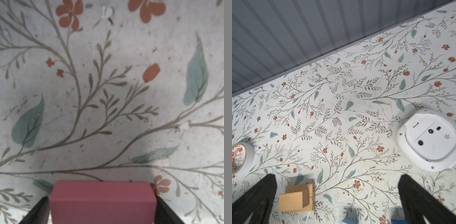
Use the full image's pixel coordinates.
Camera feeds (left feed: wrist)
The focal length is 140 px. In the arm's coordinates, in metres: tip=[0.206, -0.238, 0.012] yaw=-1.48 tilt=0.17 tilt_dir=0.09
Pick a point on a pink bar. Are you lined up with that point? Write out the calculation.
Pink bar: at (102, 211)
Spot straight below the gripper: (99, 206)
Offset right in the image ≈ 0.002 m
Offset up in the image ≈ 0.008 m, ignoring height (the point only appears below the landing spot because of the viewpoint)
Image right, in the arm's axes = (cos(yaw), sin(yaw)) = (cos(-1.48), sin(-1.48)) = (0.091, -0.996)
Image up, in the arm's axes = (-sin(yaw), cos(yaw)) = (0.996, 0.091)
Move = offset right * image right + offset up * image up = 0.002 * (0.091, -0.996) + 0.008 * (0.996, 0.091) = (0.008, -0.001) m
New position = tip + move = (0.206, -0.238) + (0.008, -0.001) = (0.214, -0.239) m
Distance to move = sqrt(0.008^2 + (-0.001)^2) = 0.008 m
Lined up (within 0.02 m)? 0.008 < 0.02, so yes
